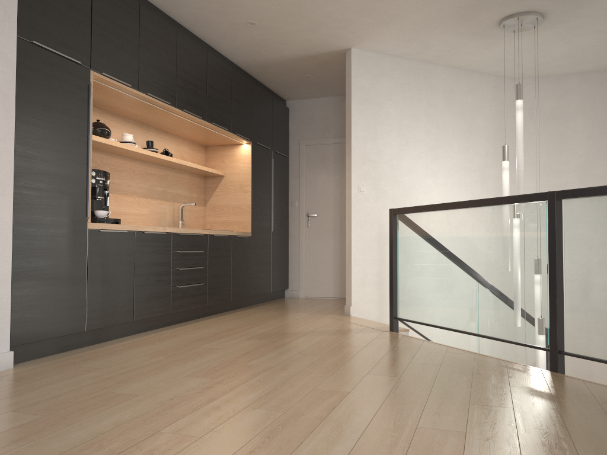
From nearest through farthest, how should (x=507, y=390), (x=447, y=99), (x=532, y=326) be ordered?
(x=507, y=390) → (x=532, y=326) → (x=447, y=99)

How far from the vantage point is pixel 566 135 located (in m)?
6.09

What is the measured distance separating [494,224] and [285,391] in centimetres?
174

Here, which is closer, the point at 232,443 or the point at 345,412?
the point at 232,443

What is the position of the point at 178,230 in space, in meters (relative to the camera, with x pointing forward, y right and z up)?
(4.61, -1.09, -0.03)

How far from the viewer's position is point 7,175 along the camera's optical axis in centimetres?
296

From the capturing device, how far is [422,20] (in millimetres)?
4666

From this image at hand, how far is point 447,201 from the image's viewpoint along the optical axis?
579 cm

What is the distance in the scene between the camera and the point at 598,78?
19.7 feet

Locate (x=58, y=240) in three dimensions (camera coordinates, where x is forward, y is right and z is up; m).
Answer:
(3.31, -1.54, -0.08)

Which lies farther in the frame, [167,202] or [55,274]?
[167,202]

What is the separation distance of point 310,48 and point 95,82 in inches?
91.8

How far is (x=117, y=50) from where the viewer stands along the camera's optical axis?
386 cm

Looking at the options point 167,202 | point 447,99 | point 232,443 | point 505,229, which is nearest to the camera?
point 232,443

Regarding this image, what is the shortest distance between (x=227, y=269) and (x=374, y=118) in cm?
218

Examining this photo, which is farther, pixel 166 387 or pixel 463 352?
pixel 463 352

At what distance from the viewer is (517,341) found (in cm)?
315

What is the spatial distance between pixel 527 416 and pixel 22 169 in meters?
2.93

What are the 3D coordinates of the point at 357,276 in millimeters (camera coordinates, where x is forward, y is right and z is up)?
(5261, 543, -489)

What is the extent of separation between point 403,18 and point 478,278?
249 cm

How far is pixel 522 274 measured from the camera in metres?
3.13

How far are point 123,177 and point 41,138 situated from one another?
1.64m

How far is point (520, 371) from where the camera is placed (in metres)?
2.92
